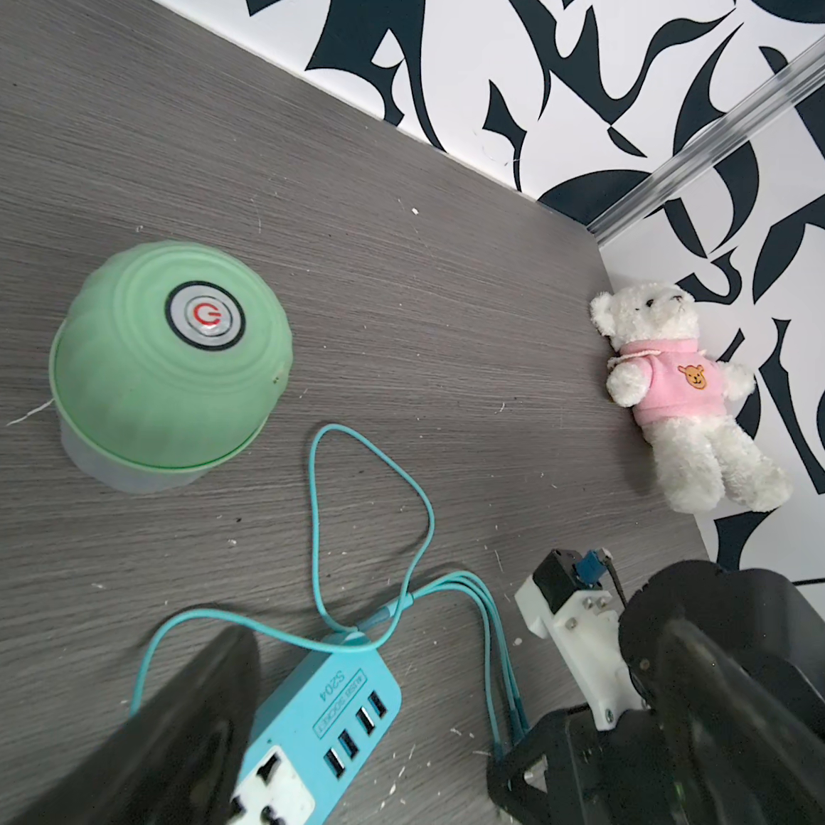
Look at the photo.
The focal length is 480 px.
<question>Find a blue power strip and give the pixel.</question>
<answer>(321, 718)</answer>
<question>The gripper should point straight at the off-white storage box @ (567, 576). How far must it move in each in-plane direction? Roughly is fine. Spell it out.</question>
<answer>off-white storage box not found</answer>
